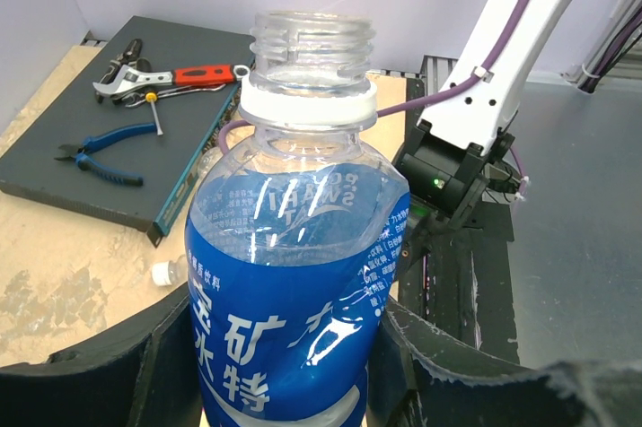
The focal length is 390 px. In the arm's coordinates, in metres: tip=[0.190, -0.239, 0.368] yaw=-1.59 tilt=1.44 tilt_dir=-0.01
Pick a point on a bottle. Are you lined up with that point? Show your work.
Bottle: pixel (297, 213)
Going straight down, the gripper lands at: (287, 280)
Gap right in the image ≈ 0.008 m
Gap up in the image ≈ -0.017 m, ignoring height (the point only appears above the landing spot because of the viewpoint)
Image right, in the arm's axes = (cos(yaw), sin(yaw)) = (cos(-1.59), sin(-1.59)) = (-0.019, -1.000)
Image up, in the arm's axes = (-sin(yaw), cos(yaw)) = (1.000, -0.019)
Move = gap right × image right + gap up × image up = 0.008 × (-0.019, -1.000) + (-0.017) × (1.000, -0.019) = (-0.017, -0.008) m
Goal = tip + move = (0.190, -0.239) + (-0.017, -0.008) = (0.173, -0.247) m
Distance to move = √((-0.017)² + (-0.008)²) = 0.019 m
Lined up (within 0.02 m)? 0.019 < 0.02, so yes
